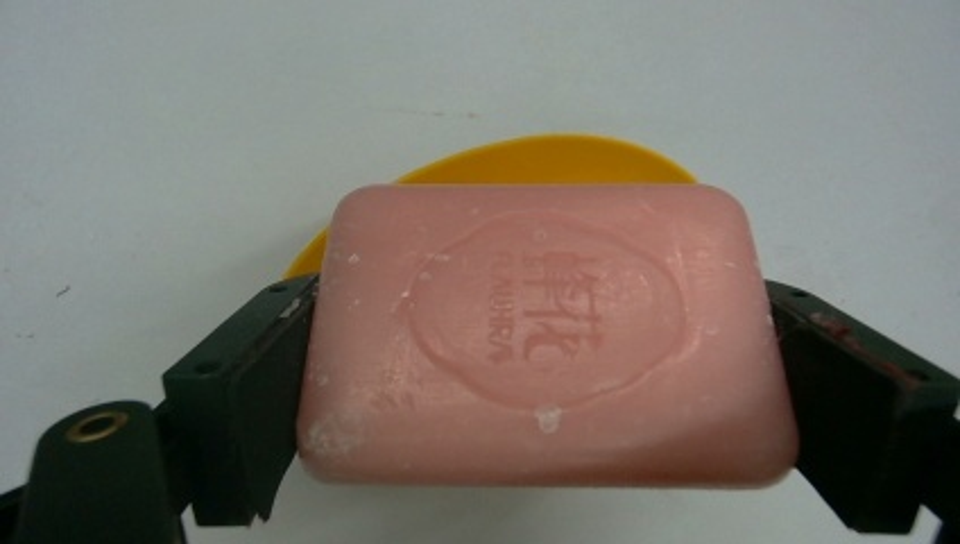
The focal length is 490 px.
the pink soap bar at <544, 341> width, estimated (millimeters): 48
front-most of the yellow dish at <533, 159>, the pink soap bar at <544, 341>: pink soap bar
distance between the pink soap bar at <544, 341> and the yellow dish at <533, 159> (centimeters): 7.6
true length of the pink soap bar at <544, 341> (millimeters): 73
